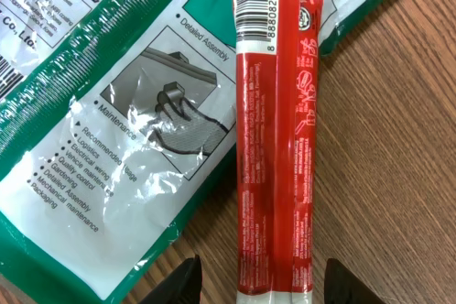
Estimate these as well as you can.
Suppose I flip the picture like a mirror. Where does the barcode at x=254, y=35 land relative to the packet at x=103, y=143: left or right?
Left

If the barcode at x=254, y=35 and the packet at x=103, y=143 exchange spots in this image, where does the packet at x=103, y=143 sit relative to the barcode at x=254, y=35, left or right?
Right

